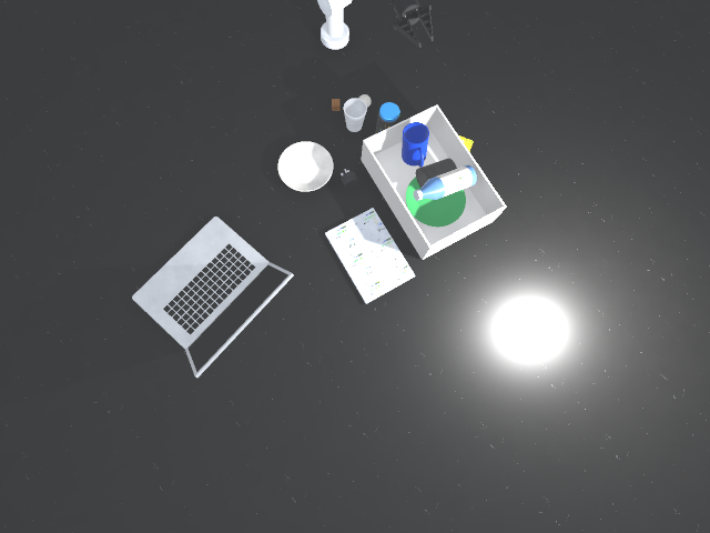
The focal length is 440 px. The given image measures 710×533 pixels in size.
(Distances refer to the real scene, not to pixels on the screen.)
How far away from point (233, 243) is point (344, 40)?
791 mm

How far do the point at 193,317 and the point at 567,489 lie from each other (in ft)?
3.715

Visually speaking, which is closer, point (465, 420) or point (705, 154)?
point (465, 420)

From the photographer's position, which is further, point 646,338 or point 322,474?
point 646,338

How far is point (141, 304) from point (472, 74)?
1.297 meters

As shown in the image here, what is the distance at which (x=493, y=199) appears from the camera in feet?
4.287

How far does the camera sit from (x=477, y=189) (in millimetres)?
1362

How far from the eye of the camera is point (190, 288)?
128.7cm

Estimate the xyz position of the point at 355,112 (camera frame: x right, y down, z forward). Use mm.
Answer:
(2, -497, 1432)

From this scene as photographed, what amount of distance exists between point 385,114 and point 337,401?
2.778 ft

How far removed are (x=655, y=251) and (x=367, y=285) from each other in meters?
0.906

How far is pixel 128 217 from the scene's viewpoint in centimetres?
134.8

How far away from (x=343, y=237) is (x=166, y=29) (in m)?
0.968

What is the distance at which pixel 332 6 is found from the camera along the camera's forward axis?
4.431 ft

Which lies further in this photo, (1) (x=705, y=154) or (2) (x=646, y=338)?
(1) (x=705, y=154)

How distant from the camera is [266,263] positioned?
1.313 meters

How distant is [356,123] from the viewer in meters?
1.391

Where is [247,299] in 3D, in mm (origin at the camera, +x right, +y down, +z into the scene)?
(-291, 89, 1204)

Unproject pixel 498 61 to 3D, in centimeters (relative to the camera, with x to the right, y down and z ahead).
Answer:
(50.0, -71.2, 154.0)

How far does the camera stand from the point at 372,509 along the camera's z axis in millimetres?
1165

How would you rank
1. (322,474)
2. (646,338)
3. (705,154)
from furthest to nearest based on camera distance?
(705,154) > (646,338) > (322,474)

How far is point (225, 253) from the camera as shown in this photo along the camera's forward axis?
131.6 centimetres

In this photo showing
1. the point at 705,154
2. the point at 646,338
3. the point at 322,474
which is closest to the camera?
the point at 322,474
